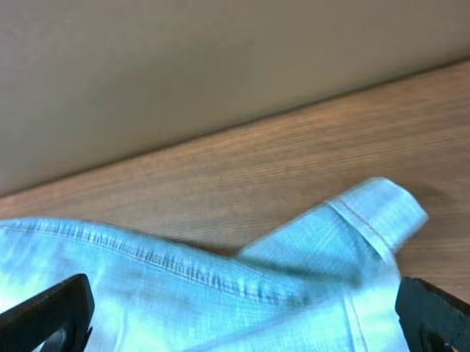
Input: Tell me the horizontal and vertical moves to align the end effector with the denim at (297, 296). A rough figure will do.
Output: right by 27 mm, down by 77 mm
Input: What is the projected distance from the fingertips to the denim at (297, 296) along the approach direction? A rough figure will do.
Output: 74 mm
